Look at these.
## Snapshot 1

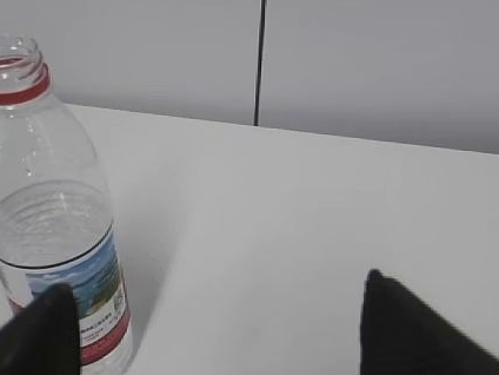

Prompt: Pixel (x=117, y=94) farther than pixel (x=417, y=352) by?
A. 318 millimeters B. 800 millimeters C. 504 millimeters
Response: C

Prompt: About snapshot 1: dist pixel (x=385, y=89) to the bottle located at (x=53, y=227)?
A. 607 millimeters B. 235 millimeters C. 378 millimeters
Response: C

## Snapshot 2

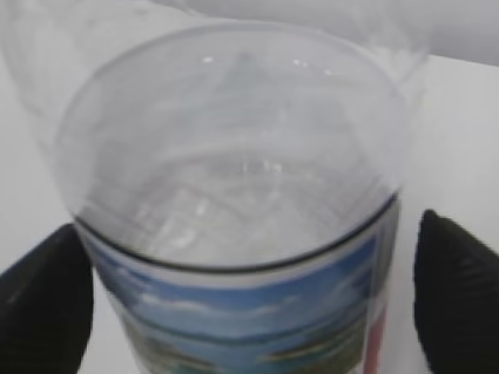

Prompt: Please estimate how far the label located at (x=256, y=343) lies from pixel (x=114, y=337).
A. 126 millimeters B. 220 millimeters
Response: A

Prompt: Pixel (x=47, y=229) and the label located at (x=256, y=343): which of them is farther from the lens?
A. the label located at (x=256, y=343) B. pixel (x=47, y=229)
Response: B

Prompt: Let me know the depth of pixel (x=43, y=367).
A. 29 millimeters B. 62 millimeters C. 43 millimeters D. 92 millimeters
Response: D

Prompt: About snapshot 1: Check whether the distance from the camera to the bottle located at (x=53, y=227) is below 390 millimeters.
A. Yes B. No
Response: A

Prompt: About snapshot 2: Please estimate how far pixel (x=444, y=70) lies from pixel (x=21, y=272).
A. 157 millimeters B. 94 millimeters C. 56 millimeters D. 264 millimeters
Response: D

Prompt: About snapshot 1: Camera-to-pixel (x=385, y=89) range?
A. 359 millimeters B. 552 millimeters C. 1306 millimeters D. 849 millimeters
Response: B

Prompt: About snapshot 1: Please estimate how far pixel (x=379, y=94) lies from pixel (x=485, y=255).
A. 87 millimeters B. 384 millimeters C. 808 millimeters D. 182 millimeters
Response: D

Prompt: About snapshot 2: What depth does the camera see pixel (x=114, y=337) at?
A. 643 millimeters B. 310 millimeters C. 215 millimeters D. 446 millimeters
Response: C

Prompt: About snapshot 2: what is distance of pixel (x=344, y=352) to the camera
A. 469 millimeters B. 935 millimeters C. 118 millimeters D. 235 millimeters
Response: C

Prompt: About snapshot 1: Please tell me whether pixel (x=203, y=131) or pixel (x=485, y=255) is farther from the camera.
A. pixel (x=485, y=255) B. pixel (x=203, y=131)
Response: B

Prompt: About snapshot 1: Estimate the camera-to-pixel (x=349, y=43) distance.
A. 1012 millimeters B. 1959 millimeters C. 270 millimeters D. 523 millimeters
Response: D

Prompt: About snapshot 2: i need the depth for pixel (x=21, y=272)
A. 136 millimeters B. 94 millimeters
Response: B

